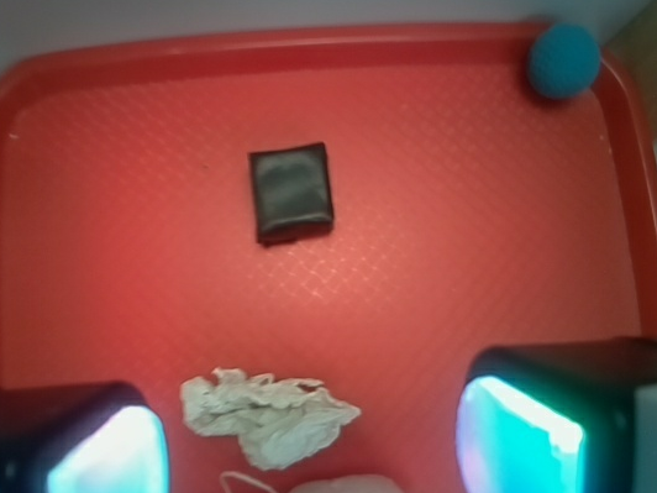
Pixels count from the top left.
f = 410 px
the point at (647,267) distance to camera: 23.3cm
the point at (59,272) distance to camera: 22.6cm
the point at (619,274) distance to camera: 23.8cm
